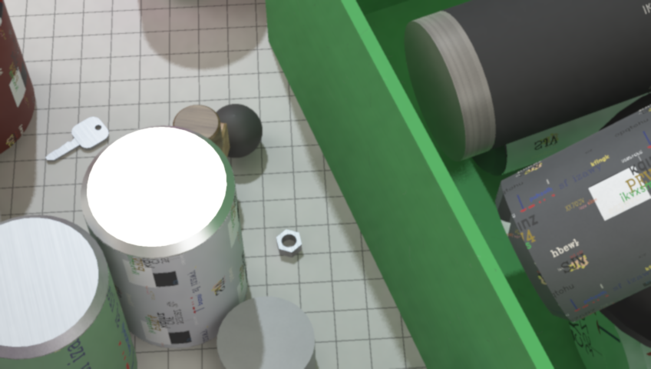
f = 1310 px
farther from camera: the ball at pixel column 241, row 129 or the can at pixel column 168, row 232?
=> The ball.
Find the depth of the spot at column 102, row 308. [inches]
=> 23.5 inches.
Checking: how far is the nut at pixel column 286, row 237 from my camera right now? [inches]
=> 28.8 inches.
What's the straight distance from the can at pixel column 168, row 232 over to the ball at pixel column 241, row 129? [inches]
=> 5.5 inches.
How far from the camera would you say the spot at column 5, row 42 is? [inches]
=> 28.0 inches.
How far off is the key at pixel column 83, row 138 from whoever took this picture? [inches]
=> 30.2 inches.
